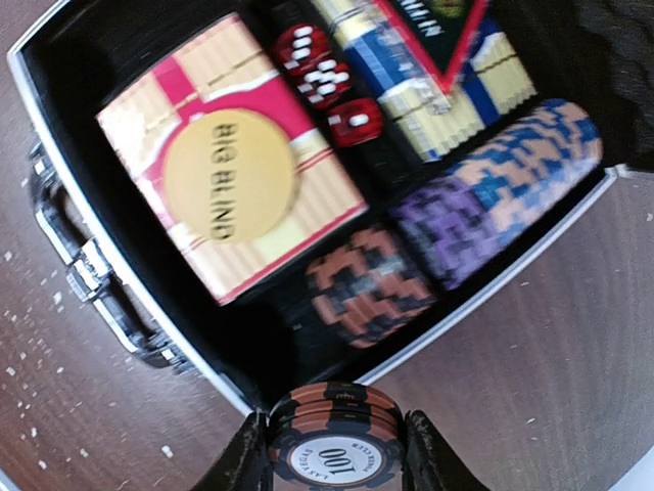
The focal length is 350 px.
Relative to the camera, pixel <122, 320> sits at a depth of 14 centimetres.
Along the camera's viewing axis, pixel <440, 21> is 11 centimetres out.
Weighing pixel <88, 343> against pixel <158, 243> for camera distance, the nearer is pixel <158, 243>.
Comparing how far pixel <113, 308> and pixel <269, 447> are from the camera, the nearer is pixel <269, 447>.
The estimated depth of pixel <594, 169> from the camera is 13 centimetres.
